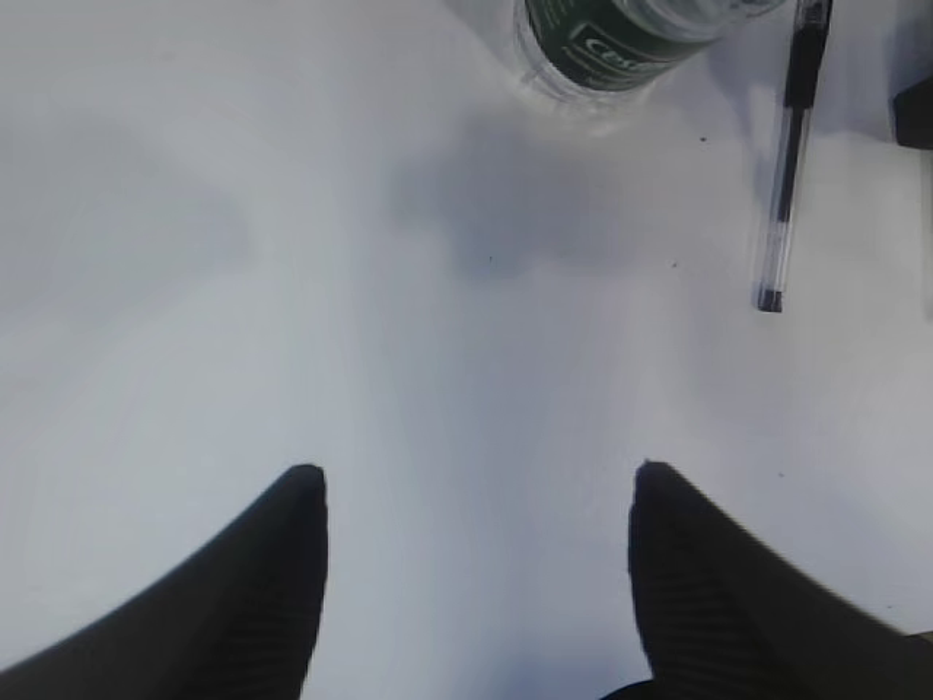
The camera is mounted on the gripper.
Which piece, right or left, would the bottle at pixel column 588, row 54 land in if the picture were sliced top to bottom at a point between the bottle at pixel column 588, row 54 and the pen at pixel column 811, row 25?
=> Left.
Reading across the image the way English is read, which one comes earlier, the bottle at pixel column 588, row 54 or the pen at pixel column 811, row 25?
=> The bottle.
